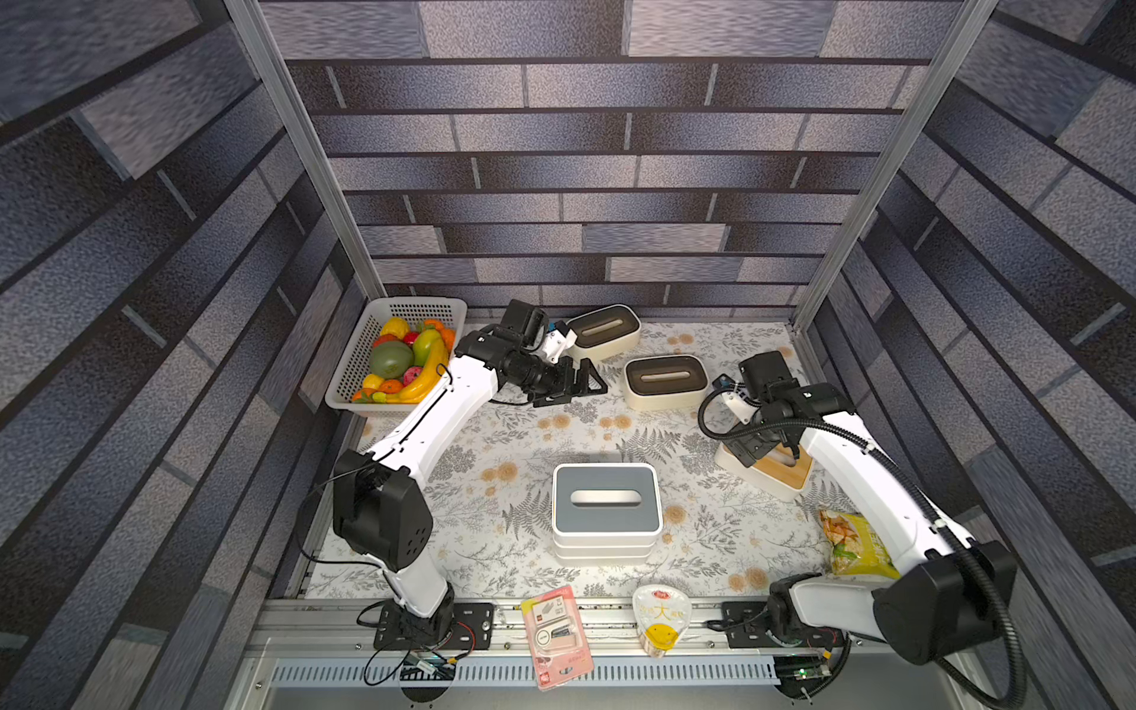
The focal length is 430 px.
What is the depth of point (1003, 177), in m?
0.673
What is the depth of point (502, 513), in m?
0.885
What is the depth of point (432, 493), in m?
0.915
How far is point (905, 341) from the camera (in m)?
0.877
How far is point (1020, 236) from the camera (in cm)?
64.5
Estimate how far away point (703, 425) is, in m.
0.678
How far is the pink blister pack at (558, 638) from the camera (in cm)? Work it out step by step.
Edges: (531, 645), (586, 631)
Real size ≈ 9.7 cm
Apparent size = sqrt((586 - 531)^2 + (645 - 631)^2) = 57 px
Depth = focal length * real size / apparent size = 430 * 9.7 / 57 = 73.2 cm
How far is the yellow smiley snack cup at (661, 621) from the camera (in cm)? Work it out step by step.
Edges: (635, 621), (687, 621)
Real size ≈ 8.3 cm
Apparent size = 687 - 635 = 52 px
Depth = focal length * real size / apparent size = 430 * 8.3 / 52 = 68.6 cm
